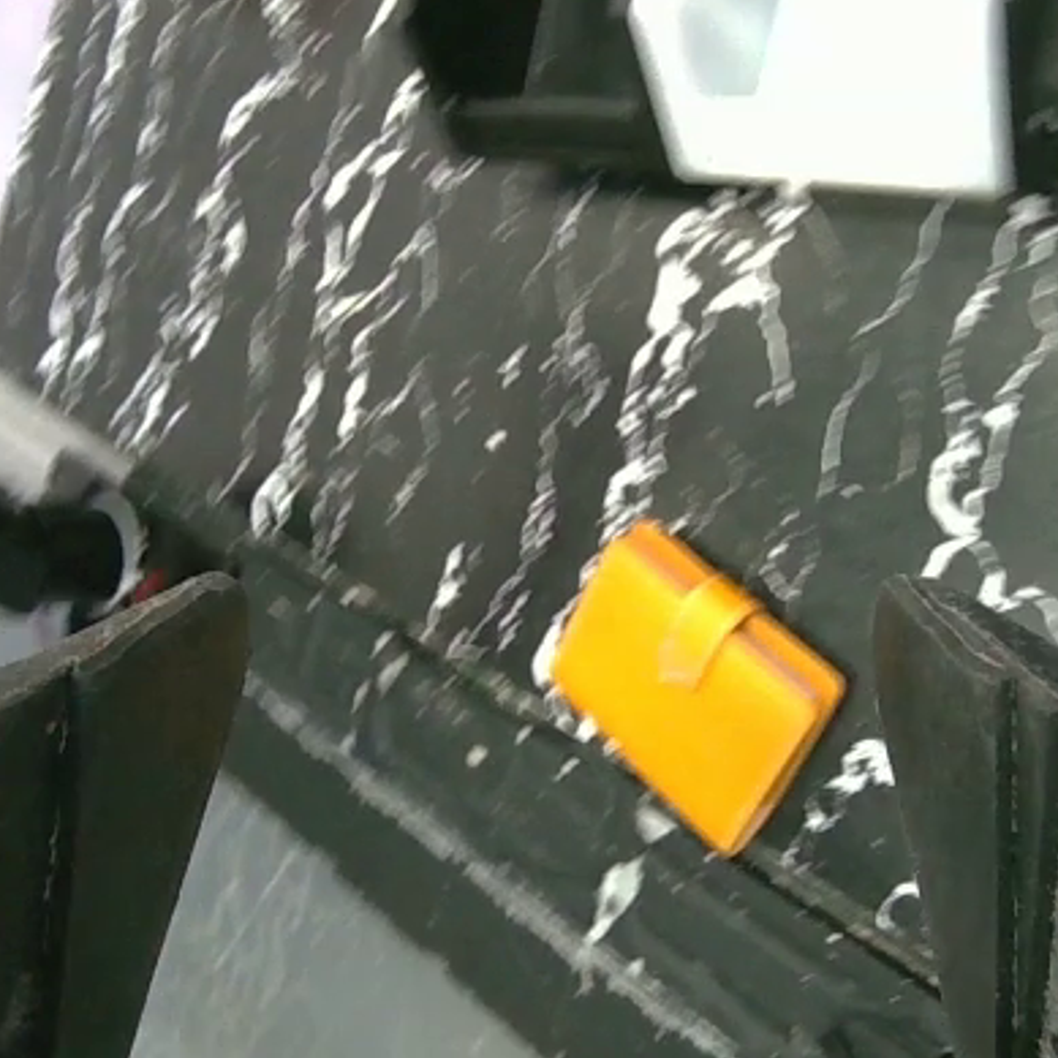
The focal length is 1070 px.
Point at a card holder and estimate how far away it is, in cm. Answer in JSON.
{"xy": [697, 684], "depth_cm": 38.3}
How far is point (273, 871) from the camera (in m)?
0.544
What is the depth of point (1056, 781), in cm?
9.1
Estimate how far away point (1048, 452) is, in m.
0.344
